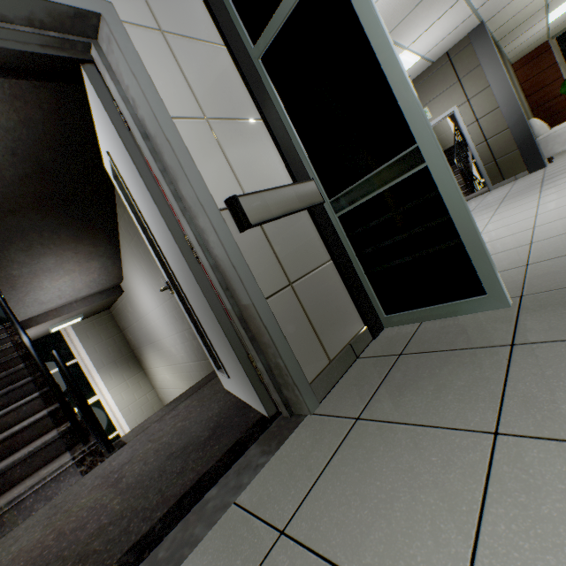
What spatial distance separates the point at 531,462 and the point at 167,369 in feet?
18.2

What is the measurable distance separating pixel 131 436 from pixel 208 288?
182 cm

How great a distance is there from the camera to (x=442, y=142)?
12.1 metres

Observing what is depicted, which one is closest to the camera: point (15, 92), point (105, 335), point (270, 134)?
point (270, 134)

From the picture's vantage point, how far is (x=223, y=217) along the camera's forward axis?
4.66 feet

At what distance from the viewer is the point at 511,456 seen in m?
0.75

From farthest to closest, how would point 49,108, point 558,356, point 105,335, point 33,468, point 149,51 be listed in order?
point 105,335 > point 49,108 > point 33,468 > point 149,51 > point 558,356

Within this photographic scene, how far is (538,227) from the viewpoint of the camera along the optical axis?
96.4 inches

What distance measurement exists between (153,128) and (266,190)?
2.02 feet

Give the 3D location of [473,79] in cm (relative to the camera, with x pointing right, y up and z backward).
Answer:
(422, 451, -627)

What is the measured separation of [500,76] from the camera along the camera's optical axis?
19.6 ft

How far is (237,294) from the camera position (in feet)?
4.65

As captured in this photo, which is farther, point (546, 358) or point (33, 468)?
point (33, 468)

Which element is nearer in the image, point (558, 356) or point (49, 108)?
point (558, 356)

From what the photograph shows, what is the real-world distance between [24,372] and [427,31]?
8101mm

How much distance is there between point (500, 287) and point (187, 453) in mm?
1943

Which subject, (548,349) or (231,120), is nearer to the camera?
(548,349)

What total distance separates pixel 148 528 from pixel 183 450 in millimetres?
521

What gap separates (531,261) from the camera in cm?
186

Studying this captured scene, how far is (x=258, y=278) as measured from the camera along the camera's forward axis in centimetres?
146

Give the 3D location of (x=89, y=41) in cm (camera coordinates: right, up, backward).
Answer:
(-92, 115, -134)

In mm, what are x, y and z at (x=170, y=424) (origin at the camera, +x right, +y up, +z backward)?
(-900, -1125, -2258)

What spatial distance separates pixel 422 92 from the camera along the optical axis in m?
6.94
